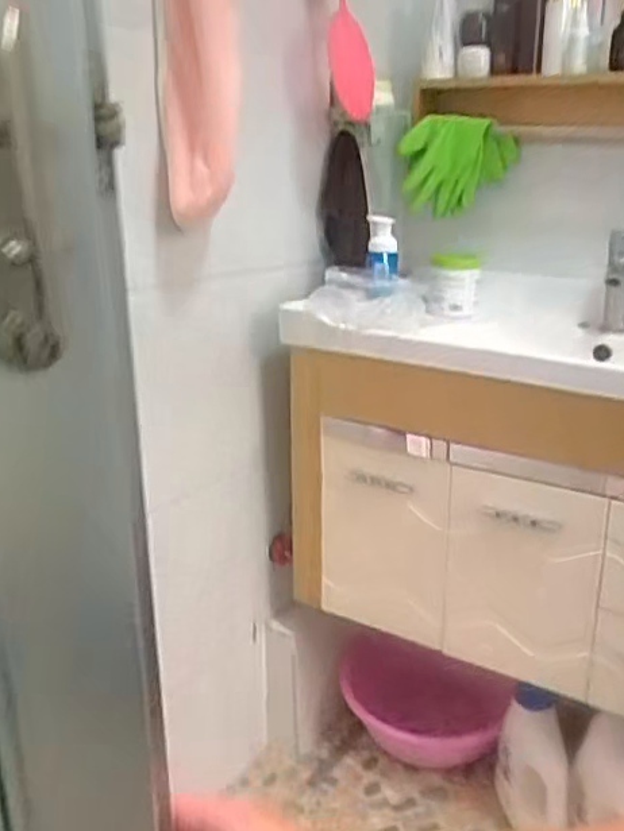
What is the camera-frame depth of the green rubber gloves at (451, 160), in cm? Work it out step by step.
Opposite edges: (397, 154), (520, 154)
Physical span parallel to the image plane ≈ 20.7 cm
Span in the image = 520 − 397 = 123 px
Focal length ≈ 770 px
Depth = focal length × physical span ÷ span in the image = 770 × 20.7 ÷ 123 = 129.6 cm
